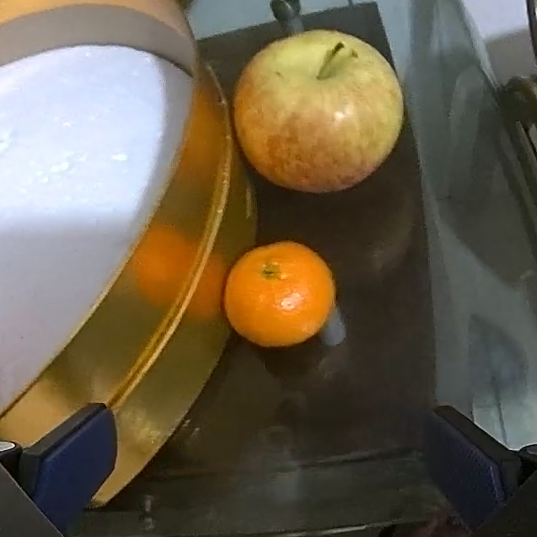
1. Suppose a light puff of air blows the apple slightly toward the camera's left. Do the apple and the white foam insert end up further apart or closer together?
A) closer together
B) further apart
A
2. To guide a person at the camera from the apple to the white foam insert, do I say go right or left?
A) right
B) left
B
3. Reading the picture upward from its lower edge, which comes last, the apple or the white foam insert?
A) the white foam insert
B) the apple
B
4. Counting pixel rows from the top of the image, which of the white foam insert or the apple has the lower row index?
A) the white foam insert
B) the apple
B
